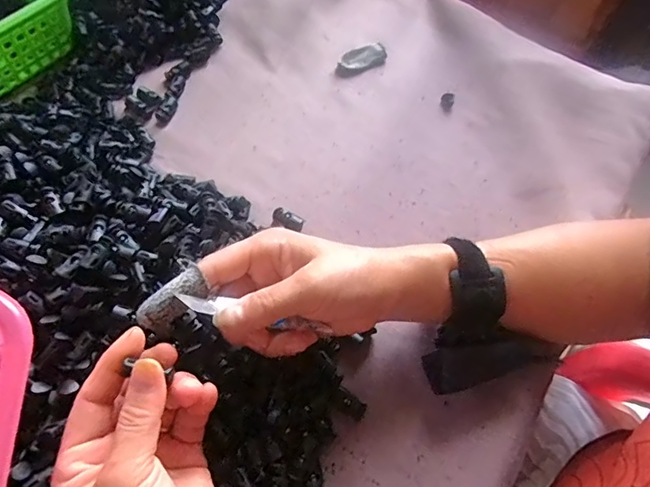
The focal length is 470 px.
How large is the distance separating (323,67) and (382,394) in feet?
1.172

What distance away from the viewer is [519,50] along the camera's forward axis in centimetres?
49.6

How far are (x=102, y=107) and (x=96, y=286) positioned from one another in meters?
0.227

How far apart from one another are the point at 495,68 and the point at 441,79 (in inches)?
2.22

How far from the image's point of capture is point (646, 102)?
49.2cm

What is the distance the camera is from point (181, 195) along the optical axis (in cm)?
39.5

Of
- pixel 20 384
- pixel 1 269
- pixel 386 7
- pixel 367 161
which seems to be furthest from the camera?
pixel 386 7

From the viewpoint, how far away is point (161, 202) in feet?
1.245

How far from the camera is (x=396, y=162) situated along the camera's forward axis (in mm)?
454

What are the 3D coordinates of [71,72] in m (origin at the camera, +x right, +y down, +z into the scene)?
(-0.264, -0.178, 0.487)

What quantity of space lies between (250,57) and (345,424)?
396mm

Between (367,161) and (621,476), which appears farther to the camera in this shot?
(367,161)

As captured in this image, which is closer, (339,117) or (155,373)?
(155,373)

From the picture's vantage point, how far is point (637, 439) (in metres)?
0.247

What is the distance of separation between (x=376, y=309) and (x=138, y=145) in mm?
285

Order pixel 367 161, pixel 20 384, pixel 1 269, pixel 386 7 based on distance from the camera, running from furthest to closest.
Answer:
pixel 386 7 → pixel 367 161 → pixel 1 269 → pixel 20 384

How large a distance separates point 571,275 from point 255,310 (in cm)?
21.3

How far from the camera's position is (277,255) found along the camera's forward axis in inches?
11.37

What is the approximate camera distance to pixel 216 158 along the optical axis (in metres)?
0.450

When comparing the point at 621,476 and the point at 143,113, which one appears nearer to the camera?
the point at 621,476

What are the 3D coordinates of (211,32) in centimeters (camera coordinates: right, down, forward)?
(-12.7, -23.5, 52.0)

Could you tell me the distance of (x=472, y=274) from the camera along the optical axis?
0.307m

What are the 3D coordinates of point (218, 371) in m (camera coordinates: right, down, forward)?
(-0.074, 0.089, 0.323)
